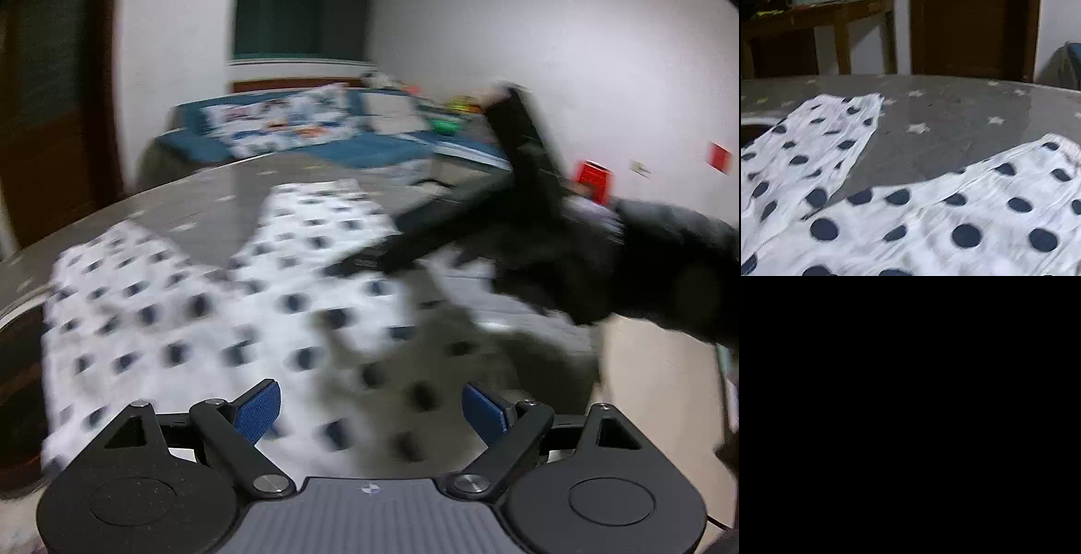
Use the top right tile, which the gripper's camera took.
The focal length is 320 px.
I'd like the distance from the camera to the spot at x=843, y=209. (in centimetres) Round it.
23 centimetres
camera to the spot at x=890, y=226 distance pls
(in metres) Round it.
0.21 metres
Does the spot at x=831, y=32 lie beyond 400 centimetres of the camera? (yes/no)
No
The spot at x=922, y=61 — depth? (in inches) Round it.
90 inches
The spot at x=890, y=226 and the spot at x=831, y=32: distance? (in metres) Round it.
2.40 metres
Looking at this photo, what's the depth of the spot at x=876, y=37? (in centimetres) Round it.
229 centimetres
